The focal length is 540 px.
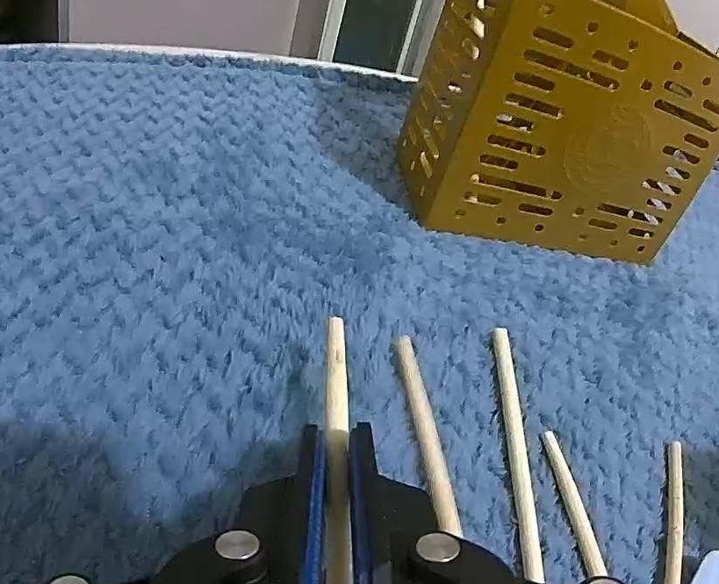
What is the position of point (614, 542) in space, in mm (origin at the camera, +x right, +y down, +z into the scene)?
(89, 85, 158)

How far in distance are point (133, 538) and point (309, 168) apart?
194 mm

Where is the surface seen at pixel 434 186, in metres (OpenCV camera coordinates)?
(0.035, -0.049, 0.246)

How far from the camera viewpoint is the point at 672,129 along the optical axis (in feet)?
0.740

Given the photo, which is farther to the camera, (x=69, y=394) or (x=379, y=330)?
(x=379, y=330)

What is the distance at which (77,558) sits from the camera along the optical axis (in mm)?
115

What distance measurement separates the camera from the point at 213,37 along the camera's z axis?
1037mm

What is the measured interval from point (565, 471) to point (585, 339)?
0.075 m

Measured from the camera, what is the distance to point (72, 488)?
12.9cm

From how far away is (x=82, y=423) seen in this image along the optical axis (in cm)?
14.3

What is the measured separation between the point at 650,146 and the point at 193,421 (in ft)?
0.771

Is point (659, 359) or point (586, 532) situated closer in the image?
point (586, 532)

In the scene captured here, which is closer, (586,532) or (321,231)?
(586,532)

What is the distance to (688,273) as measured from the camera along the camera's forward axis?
0.998ft

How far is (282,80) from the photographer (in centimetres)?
32.7

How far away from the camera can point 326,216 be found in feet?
0.794

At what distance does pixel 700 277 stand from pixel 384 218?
219 millimetres

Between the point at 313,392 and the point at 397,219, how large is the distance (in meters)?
0.110

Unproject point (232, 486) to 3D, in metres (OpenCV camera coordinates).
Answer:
(-0.036, 0.055, 0.144)

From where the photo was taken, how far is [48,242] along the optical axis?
0.188m

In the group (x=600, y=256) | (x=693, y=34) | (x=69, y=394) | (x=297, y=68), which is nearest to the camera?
(x=69, y=394)

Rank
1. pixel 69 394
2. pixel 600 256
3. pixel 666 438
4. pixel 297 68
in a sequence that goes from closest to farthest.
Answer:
1. pixel 69 394
2. pixel 666 438
3. pixel 600 256
4. pixel 297 68

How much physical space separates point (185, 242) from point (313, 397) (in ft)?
0.275
